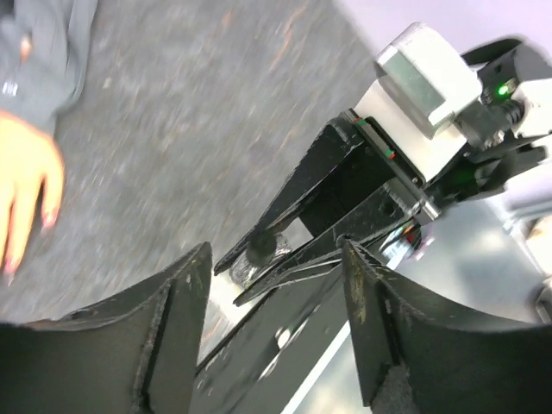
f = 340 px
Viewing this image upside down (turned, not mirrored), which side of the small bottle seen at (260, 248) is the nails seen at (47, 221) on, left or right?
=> Right
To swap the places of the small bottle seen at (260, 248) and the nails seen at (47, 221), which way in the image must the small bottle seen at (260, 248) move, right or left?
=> Left
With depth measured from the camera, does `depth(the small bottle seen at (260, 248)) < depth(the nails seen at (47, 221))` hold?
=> Yes
